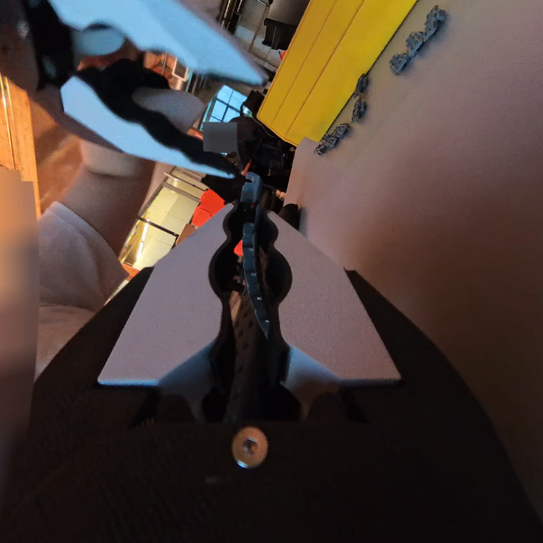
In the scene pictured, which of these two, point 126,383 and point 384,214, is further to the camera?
point 384,214

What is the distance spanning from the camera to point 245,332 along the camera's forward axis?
11.96 inches

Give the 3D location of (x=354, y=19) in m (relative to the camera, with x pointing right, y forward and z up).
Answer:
(0.093, 0.313, 0.283)

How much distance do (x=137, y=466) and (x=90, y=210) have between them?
409 mm

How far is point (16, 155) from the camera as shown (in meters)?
3.26

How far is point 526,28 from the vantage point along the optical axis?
142 mm

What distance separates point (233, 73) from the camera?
10.5cm

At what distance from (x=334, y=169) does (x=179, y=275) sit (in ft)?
0.92

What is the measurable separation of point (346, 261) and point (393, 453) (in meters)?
0.17

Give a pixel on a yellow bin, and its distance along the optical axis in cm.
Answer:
(364,10), 30.6 cm

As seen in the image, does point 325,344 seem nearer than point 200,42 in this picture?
Yes

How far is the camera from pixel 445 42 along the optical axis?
0.693 feet

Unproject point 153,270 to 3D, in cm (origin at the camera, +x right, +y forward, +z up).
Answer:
(-3.7, 9.3, 0.1)

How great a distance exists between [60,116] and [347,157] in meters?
0.25

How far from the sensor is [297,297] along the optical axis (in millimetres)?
87

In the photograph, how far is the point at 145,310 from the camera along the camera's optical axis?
0.08 meters

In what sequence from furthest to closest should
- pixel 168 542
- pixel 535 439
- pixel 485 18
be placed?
pixel 485 18, pixel 535 439, pixel 168 542

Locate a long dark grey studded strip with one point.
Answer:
[256, 269]

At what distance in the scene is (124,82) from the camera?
14.7cm
